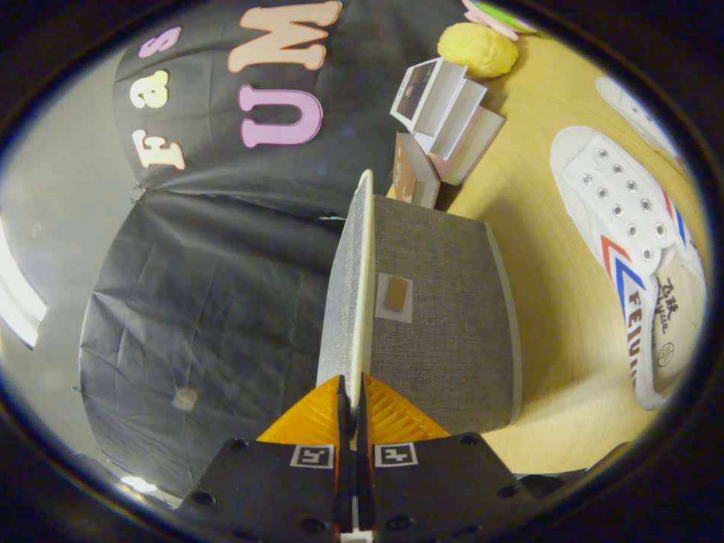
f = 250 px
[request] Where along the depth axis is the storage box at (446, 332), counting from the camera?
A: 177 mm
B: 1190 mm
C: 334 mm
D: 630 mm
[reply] A
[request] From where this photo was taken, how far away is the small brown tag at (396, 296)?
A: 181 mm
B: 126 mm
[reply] A
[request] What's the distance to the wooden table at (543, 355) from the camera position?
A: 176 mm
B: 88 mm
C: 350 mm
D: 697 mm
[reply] A
